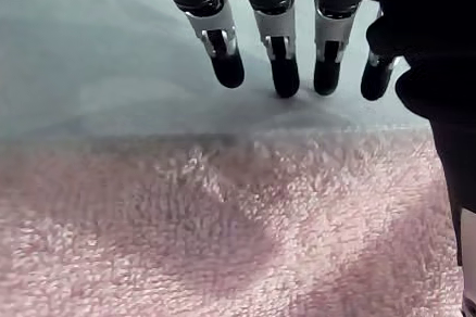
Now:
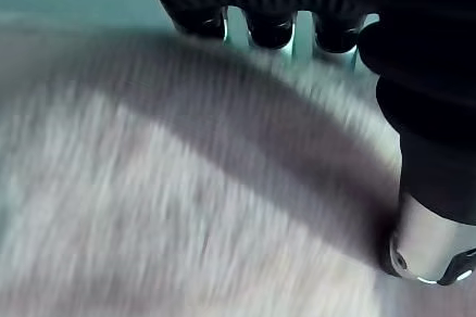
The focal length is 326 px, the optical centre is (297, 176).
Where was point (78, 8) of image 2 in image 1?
out of view
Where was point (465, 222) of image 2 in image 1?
on the gripper
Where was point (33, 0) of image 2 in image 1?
out of view
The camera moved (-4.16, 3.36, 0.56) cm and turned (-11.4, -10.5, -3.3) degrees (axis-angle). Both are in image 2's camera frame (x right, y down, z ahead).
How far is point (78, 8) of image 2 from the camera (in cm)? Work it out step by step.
Match in image 1: out of view, so can't triangulate
Estimated depth ≈ 12.3 cm
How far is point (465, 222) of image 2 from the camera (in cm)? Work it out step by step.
Match in image 1: it moves with the camera, so can't triangulate
Estimated depth ≈ 8.2 cm
